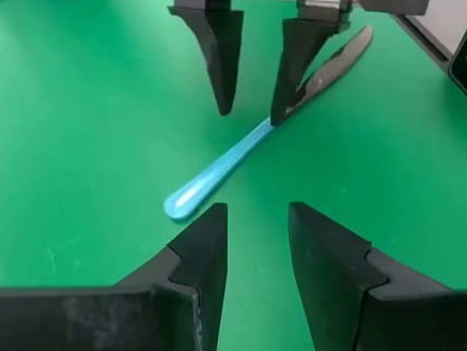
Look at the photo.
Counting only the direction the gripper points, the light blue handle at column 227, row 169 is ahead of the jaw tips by 132 millimeters.
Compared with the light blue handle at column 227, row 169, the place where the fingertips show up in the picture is lower.
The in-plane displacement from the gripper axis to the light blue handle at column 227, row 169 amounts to 13 millimeters left and 33 millimeters down.
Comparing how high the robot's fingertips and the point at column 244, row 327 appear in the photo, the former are higher.
